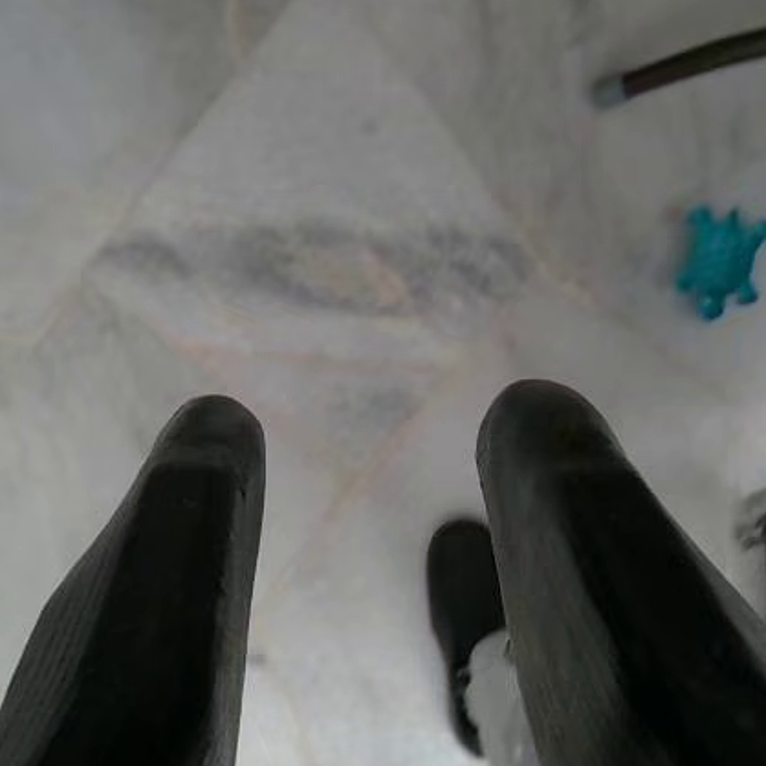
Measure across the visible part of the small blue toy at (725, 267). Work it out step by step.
Real size: about 8.8 cm
Edge pixels: (717, 317), (735, 208)
Size in the image = sqrt((735 - 717)^2 + (317 - 208)^2) = 110 px
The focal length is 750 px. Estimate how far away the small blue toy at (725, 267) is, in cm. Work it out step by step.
Distance from the camera = focal length * real size / size in the image = 750 * 8.8 / 110 = 60.0 cm
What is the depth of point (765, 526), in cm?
61.2
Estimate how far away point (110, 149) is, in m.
0.677
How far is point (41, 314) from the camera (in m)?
0.681
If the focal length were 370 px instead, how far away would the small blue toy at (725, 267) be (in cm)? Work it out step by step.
Distance from the camera = focal length * real size / size in the image = 370 * 8.8 / 110 = 29.6 cm
